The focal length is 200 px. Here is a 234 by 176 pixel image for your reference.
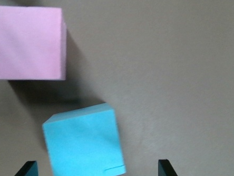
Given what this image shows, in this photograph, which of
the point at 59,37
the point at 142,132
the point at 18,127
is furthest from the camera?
the point at 142,132

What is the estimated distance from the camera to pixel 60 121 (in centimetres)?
17.3

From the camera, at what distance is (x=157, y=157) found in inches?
9.68

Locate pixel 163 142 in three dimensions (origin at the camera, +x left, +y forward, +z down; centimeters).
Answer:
(-5.5, 24.6, 6.5)

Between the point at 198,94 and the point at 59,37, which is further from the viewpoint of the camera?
the point at 198,94

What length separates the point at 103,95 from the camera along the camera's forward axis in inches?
9.19

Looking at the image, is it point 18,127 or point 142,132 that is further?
point 142,132

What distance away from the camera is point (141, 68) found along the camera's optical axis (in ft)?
0.79

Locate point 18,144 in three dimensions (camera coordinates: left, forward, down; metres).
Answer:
(0.108, 0.220, 0.062)

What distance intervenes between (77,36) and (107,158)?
0.13 metres

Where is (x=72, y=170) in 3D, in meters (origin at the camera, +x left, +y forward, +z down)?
(0.038, 0.174, 0.071)

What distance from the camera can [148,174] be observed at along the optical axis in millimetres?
245

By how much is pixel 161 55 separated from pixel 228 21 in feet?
0.33

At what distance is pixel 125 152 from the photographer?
0.24 meters

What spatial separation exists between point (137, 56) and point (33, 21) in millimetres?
120

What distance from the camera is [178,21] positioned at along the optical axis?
24.5cm

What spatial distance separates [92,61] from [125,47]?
0.04 metres

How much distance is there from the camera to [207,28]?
0.25 metres

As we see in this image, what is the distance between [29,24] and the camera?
163mm

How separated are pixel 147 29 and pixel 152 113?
99mm

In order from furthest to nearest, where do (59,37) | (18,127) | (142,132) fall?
(142,132)
(18,127)
(59,37)

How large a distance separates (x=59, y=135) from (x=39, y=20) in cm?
9.7
